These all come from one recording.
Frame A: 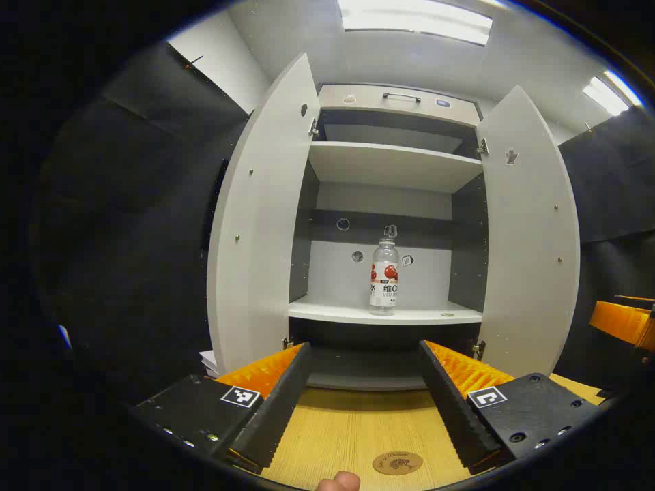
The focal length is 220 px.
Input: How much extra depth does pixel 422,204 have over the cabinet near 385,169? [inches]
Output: 3.9
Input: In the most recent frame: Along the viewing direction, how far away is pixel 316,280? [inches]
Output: 28.2
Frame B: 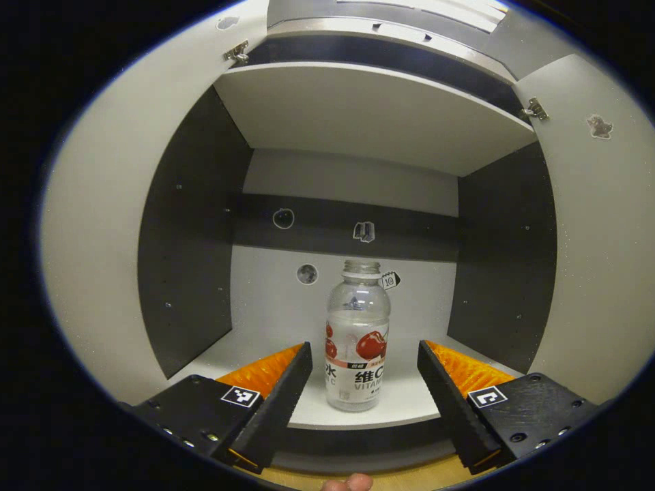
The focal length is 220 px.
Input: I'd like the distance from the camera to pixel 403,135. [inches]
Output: 12.1
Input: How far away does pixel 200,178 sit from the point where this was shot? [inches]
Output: 9.9
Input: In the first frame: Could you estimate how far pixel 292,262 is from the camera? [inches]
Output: 20.8
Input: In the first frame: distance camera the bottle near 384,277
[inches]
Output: 17.7
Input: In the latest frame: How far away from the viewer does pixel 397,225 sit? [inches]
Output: 16.4
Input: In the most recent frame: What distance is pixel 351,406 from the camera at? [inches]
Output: 6.9
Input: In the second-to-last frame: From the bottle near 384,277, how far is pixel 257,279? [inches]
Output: 10.5
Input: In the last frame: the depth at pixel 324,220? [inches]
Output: 16.3
